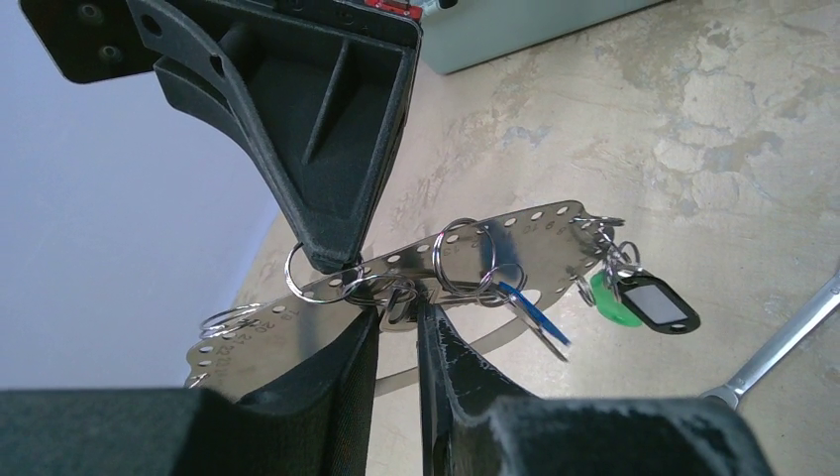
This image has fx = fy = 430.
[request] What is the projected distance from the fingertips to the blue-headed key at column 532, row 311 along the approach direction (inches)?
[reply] 0.3 inches
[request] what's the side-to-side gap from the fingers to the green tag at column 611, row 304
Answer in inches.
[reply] 3.2 inches to the right
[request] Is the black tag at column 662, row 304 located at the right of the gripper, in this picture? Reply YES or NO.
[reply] YES
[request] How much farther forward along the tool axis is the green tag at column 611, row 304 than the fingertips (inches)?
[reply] 0.5 inches
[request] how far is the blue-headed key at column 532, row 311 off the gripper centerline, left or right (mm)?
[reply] 48 millimetres to the right
